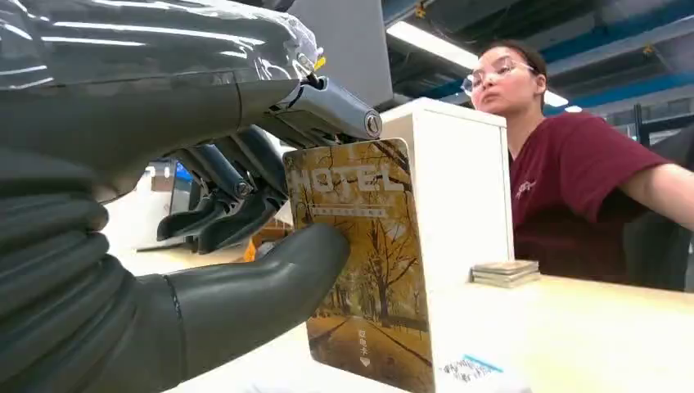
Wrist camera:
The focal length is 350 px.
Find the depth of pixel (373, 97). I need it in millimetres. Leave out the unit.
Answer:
557
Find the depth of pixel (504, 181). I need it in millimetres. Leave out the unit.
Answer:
564
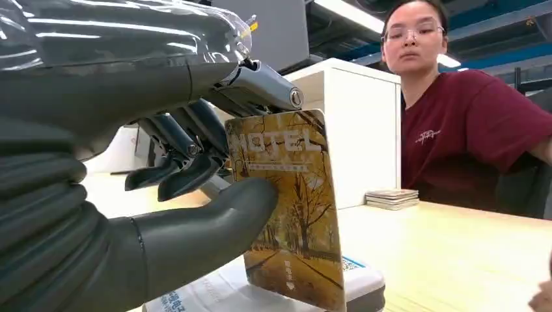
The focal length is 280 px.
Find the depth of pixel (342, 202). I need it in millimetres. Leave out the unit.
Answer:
475
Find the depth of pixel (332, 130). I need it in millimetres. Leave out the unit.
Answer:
464
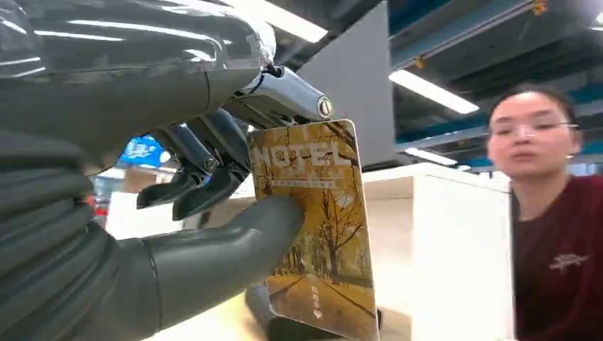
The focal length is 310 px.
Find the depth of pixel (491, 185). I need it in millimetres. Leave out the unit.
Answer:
472
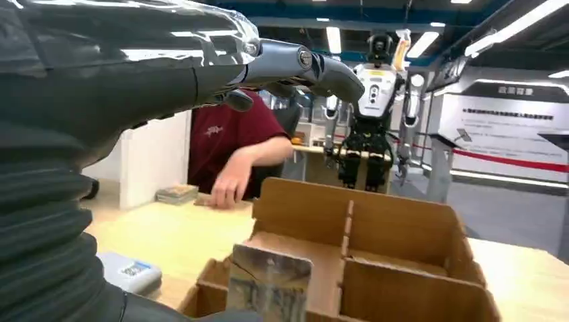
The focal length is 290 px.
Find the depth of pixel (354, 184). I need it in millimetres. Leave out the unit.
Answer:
2502
